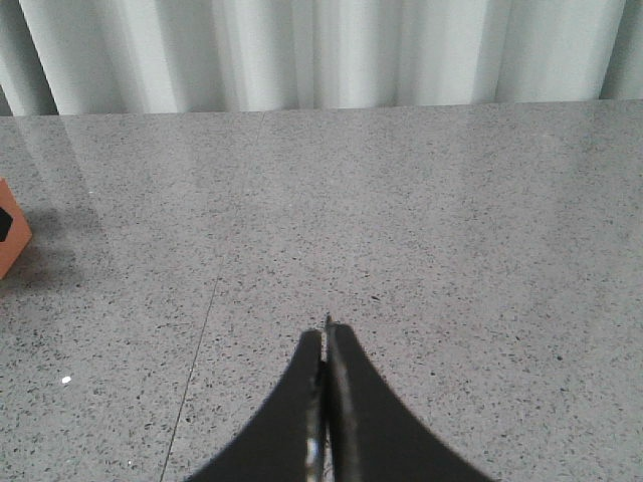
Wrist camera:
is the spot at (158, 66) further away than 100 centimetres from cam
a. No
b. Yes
a

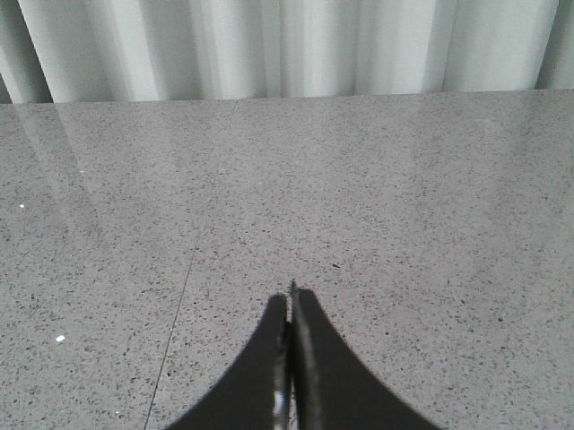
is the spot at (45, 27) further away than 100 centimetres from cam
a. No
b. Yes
a

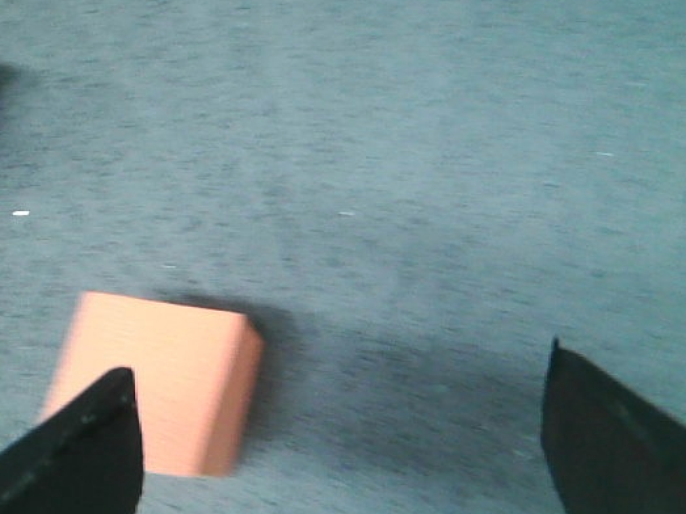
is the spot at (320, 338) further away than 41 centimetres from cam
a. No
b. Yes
a

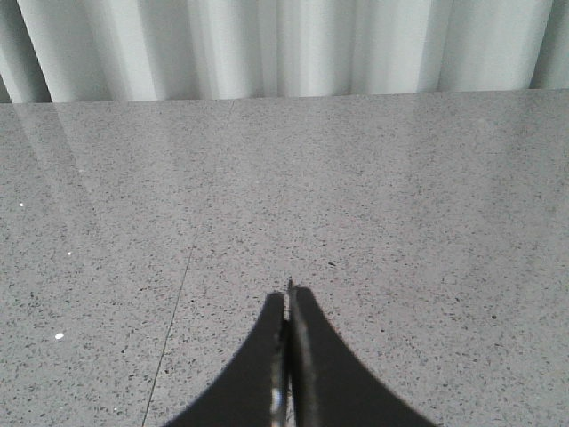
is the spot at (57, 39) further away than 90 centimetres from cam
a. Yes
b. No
b

